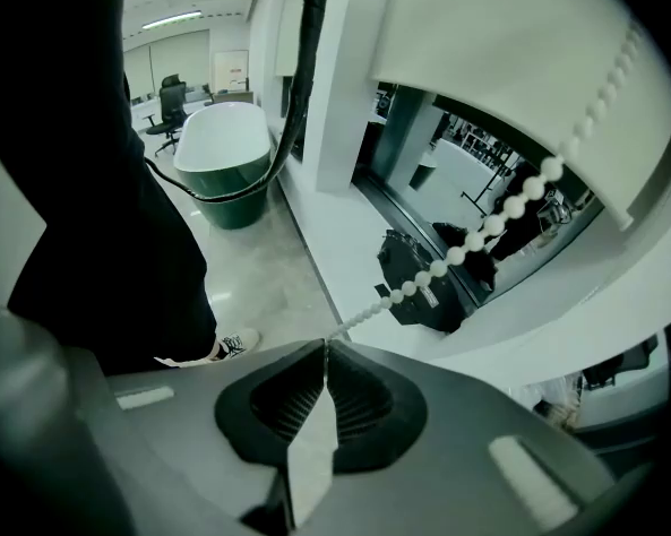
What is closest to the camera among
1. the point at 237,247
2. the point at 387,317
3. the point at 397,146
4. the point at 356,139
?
the point at 387,317

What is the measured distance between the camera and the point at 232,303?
80.6cm

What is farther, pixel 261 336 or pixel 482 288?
pixel 261 336

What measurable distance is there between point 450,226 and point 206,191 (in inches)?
48.30

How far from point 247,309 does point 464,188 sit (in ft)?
10.725

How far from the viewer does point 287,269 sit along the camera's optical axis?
957mm

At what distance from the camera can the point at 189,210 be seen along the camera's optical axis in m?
1.076

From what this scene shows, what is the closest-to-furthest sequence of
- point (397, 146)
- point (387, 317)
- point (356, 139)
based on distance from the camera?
point (387, 317), point (356, 139), point (397, 146)

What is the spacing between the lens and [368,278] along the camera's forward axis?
57.1cm

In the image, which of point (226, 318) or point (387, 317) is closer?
point (387, 317)

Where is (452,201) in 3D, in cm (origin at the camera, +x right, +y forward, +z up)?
(169.8, 209.6, 93.7)

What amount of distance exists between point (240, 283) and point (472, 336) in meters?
1.001

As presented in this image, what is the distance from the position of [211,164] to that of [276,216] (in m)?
0.561

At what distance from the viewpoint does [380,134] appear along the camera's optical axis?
81.0cm

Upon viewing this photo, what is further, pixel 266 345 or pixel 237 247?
pixel 237 247

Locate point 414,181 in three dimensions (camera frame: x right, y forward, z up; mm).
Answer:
(690, 1294, 740)

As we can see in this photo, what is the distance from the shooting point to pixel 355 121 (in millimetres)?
529

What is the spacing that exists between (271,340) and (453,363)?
2.402ft

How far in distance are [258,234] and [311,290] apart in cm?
53.0

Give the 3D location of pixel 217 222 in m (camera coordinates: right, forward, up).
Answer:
(-0.781, 0.967, 0.297)

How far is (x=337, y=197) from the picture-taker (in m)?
0.771

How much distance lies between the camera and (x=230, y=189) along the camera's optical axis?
765mm

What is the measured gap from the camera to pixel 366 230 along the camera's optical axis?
0.679 metres
